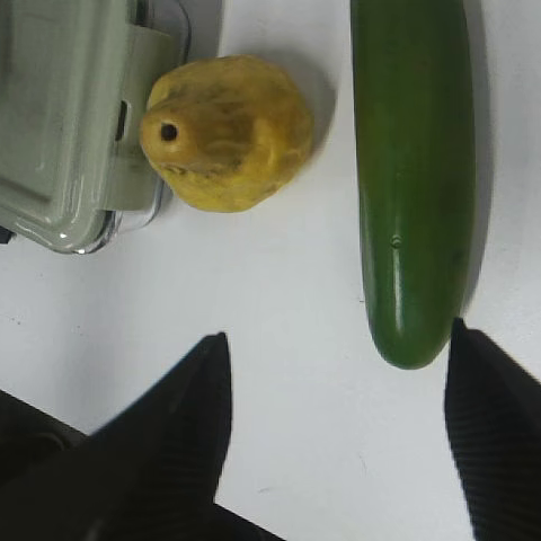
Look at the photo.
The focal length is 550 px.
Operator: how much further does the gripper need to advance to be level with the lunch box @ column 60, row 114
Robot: 16.2 cm
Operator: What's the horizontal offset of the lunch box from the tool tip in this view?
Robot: 12.4 cm left
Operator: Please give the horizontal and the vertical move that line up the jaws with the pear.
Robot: 4.0 cm left / 2.6 cm up
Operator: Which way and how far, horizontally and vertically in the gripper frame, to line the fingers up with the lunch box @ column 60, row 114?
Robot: 12.4 cm left / 2.4 cm up
